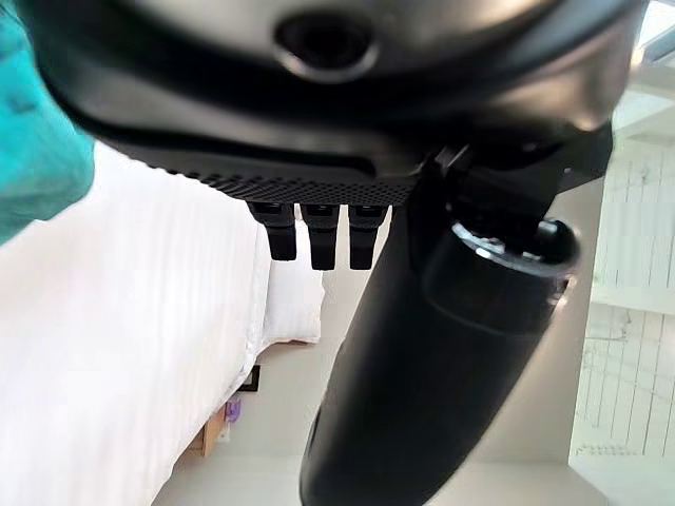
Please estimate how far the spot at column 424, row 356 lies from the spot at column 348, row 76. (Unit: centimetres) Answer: about 5.9 centimetres
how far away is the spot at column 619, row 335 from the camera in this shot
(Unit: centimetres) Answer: about 177.4 centimetres
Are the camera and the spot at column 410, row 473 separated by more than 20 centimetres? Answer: no
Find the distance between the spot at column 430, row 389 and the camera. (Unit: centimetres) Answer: about 7.7 centimetres
